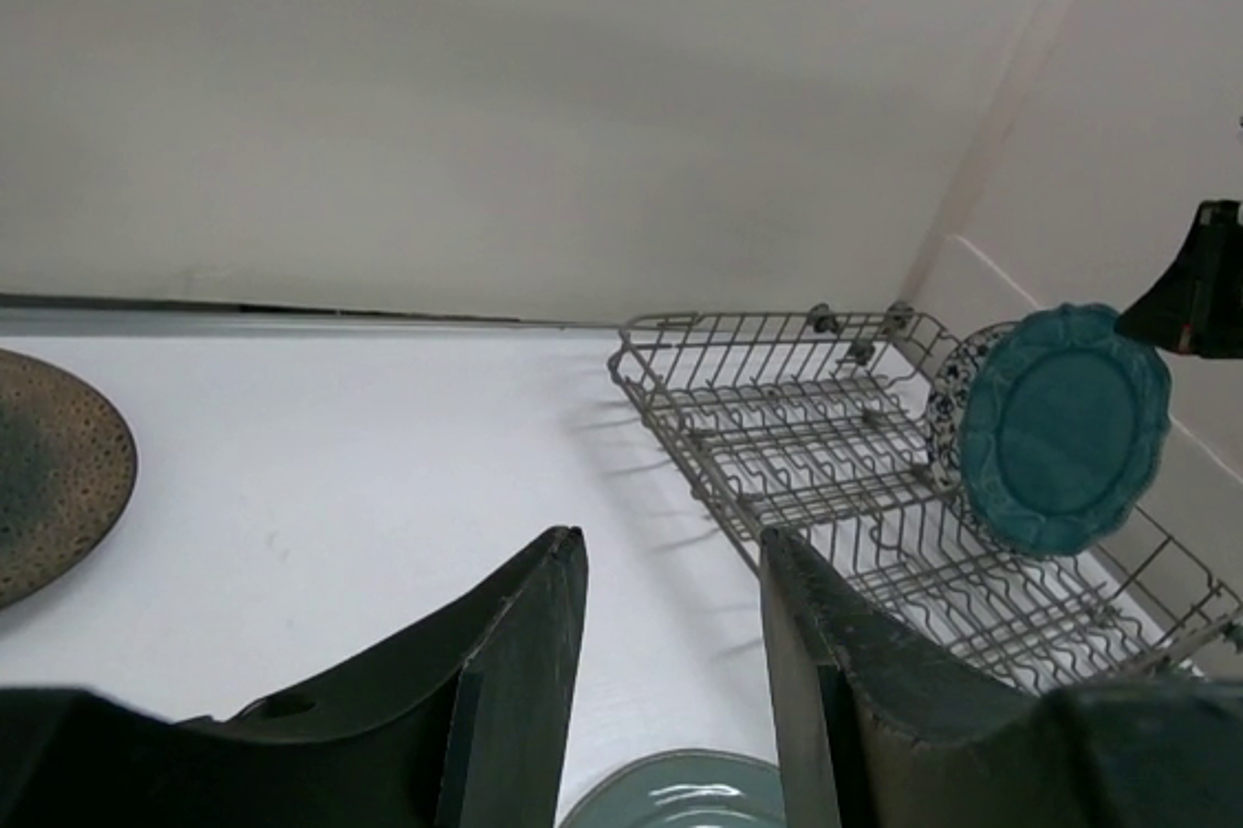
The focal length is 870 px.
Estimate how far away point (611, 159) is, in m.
0.798
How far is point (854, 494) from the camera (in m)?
0.815
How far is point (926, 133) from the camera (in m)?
0.965
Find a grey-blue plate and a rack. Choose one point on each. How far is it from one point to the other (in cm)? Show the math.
Grey-blue plate: at (1065, 421), depth ≈ 68.9 cm
Rack: at (787, 412), depth ≈ 88.1 cm
Difference in the image plane ≈ 20.4 cm
Depth difference = 88.1 − 68.9 = 19.2 cm
Straight-line distance = √(difference in the image plane² + depth difference²) = √(20.4² + 19.2²) = 28.0 cm
